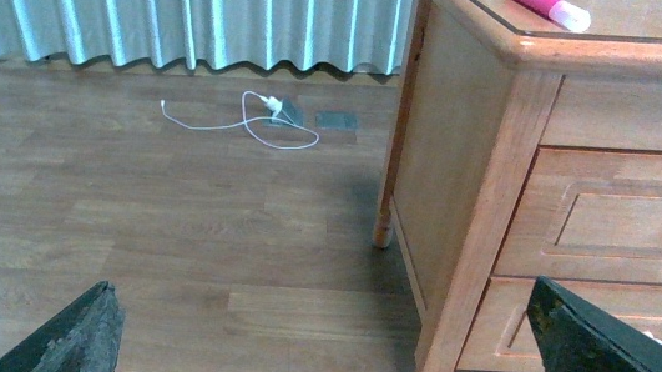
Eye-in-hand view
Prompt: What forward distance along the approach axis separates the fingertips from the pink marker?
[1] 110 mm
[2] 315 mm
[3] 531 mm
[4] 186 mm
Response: [2]

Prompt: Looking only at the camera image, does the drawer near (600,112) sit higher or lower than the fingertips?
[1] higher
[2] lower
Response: [1]

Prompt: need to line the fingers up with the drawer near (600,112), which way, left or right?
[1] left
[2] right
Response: [2]

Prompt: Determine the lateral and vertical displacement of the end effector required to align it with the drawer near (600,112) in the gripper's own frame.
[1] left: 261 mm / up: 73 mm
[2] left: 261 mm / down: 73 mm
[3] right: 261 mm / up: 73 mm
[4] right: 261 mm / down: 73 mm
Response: [4]

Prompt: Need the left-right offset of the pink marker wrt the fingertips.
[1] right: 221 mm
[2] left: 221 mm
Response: [1]

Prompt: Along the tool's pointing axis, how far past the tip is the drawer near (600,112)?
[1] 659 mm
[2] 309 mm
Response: [2]

